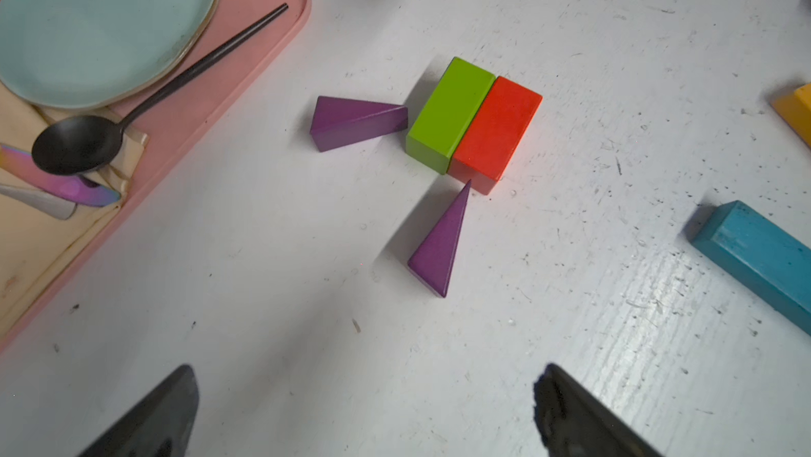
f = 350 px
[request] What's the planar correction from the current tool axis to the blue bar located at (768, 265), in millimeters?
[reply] In the tool frame, pointing the fingers straight at the blue bar located at (768, 265) calls for a shift of 211 mm right and 30 mm down.
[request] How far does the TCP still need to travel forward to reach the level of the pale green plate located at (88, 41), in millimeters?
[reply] About 245 mm.
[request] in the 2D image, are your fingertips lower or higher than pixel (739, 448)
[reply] The fingertips are higher in the 2D image.
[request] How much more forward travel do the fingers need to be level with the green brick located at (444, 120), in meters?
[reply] The green brick located at (444, 120) is 0.141 m ahead.
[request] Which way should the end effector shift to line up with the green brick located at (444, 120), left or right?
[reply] Right, that's it.
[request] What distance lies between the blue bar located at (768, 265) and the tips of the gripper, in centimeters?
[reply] The fingertips are 22.8 cm from the blue bar located at (768, 265).
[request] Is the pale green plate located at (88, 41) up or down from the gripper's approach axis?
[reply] To aim directly at the pale green plate located at (88, 41), the end effector must shift, in its own frame, up.
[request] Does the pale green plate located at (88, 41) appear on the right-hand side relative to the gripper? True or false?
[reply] false
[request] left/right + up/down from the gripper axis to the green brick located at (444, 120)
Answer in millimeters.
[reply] To center the green brick located at (444, 120) on the tool axis, the gripper moves 48 mm right and 25 mm up.
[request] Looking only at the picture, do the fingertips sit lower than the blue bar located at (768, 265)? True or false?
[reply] True.
